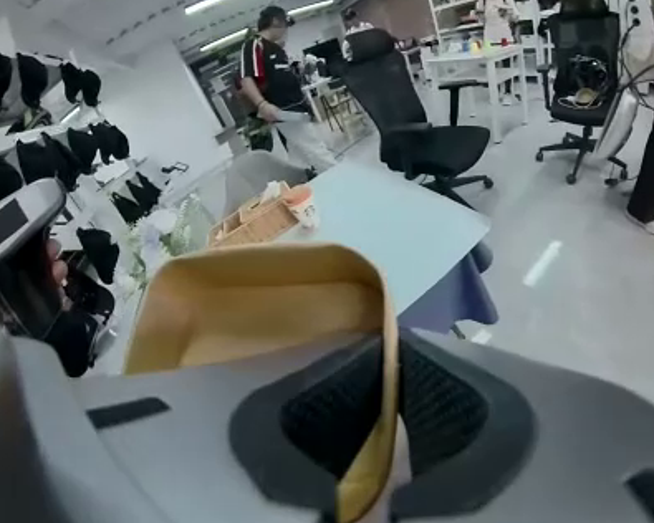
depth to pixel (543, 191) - 1.160 m
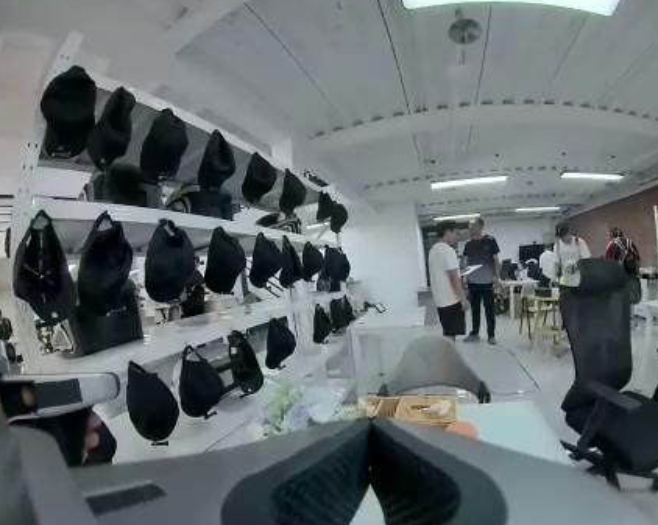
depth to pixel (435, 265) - 2.294 m
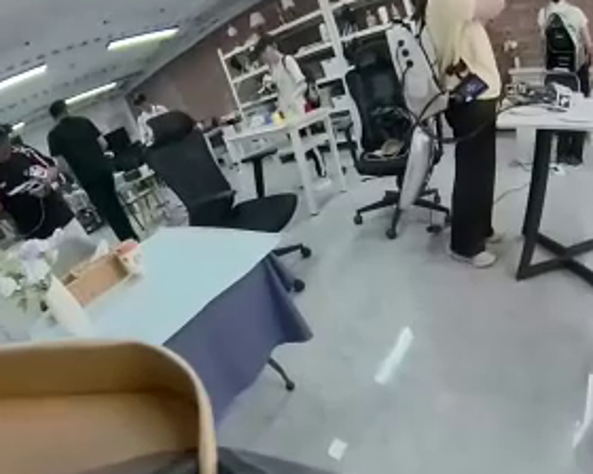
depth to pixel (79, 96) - 4.989 m
